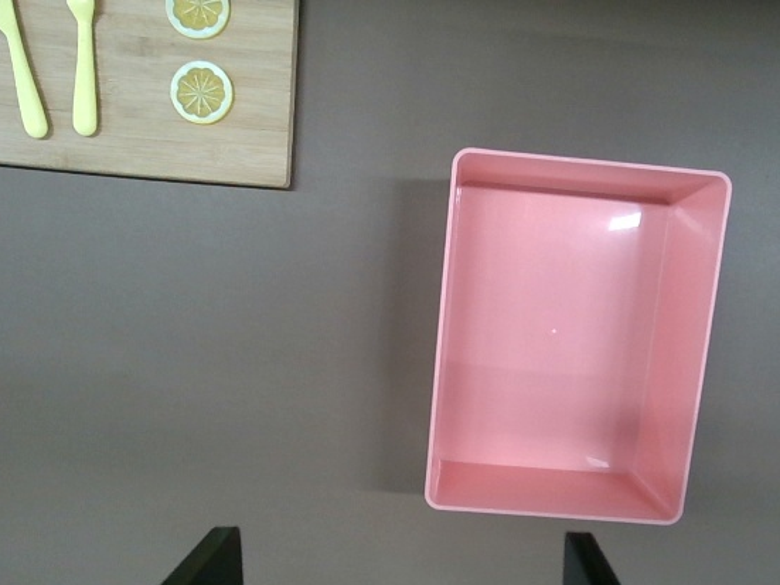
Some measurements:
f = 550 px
**Question:** By how much, and which way, is the bin located at (702, 342) off to the side of the gripper? (Use unknown if it's out of view.)
**Answer:** Looks like 0.248 m to the right.

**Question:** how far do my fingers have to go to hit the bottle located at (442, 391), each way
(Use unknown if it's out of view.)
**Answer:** unknown

